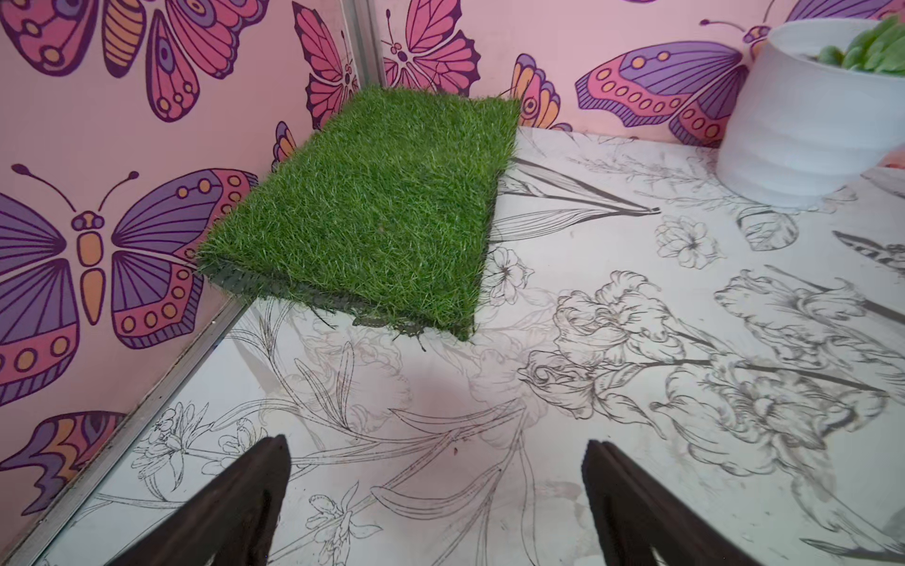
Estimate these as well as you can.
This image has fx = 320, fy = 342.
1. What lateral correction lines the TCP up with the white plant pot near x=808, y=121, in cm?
right by 29.3
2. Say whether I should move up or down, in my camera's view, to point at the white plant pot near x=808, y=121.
up
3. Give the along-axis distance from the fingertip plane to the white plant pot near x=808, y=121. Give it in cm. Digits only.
21.2
